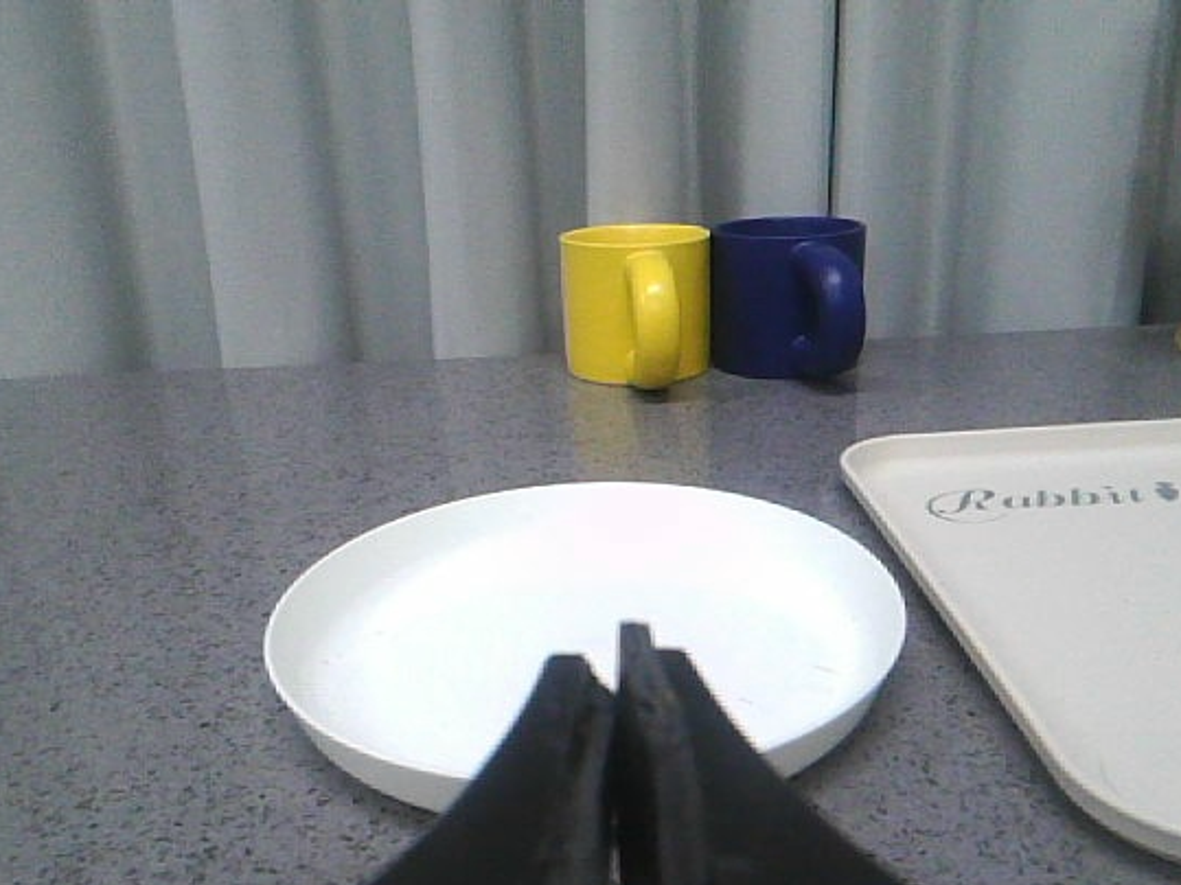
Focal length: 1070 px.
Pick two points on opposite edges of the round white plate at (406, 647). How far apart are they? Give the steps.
Physical span: about 17.9 cm
Opposite edges: (269, 671), (901, 605)
Span in pixels = sqrt((901 - 269)^2 + (671 - 605)^2) = 635 px
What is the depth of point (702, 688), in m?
0.109
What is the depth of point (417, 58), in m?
0.643
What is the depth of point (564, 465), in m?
0.498
